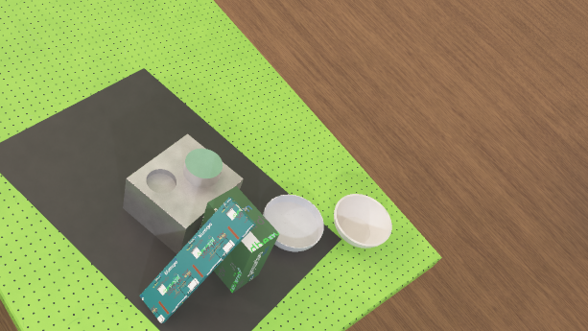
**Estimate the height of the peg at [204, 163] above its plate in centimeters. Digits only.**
1.8

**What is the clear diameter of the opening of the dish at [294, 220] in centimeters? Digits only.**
8.1

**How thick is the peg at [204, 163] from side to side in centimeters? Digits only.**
4.5

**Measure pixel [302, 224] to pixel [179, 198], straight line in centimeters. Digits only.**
18.2

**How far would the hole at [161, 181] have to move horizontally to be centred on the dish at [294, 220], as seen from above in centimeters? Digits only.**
17.7

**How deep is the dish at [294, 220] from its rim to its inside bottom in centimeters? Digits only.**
1.3

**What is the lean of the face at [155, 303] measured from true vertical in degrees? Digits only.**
41

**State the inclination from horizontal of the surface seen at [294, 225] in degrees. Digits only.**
0

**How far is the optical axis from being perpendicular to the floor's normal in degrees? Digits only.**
49

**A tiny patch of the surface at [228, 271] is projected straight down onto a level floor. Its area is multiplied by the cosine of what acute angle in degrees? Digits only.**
90

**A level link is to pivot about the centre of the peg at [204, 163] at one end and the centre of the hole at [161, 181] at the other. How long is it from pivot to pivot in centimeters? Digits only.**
5.1

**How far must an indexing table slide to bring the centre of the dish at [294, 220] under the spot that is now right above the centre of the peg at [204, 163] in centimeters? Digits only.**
13.2

